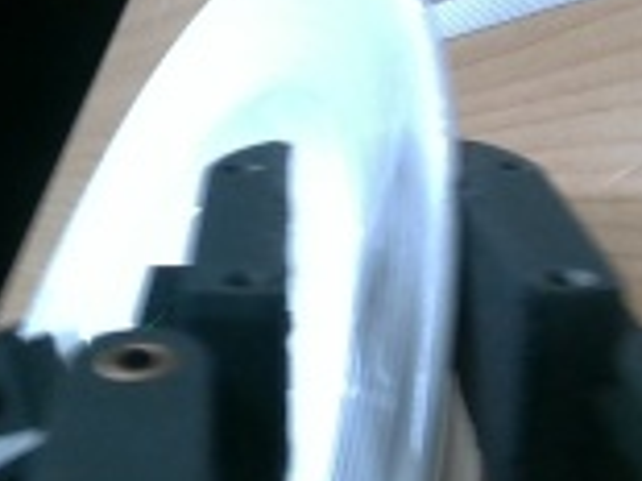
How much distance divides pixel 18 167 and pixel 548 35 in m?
1.013

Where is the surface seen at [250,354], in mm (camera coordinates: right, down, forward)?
(-6, 10, 79)

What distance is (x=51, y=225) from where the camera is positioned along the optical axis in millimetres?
516

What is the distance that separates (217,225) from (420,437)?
2.8cm

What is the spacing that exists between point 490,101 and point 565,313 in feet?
0.556

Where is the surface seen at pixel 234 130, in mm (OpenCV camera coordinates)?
(-21, -27, 215)

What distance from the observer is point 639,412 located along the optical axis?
0.220 feet

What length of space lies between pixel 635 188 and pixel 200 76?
0.337 feet

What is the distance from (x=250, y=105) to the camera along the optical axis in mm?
204

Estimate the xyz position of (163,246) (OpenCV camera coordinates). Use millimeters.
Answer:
(-42, 1, 240)

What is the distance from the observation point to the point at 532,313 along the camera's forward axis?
0.075 m

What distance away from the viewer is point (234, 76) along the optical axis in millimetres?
206

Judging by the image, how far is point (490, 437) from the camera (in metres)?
0.083

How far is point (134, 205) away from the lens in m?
0.243

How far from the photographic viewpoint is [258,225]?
9.0cm

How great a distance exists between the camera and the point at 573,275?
3.03 inches
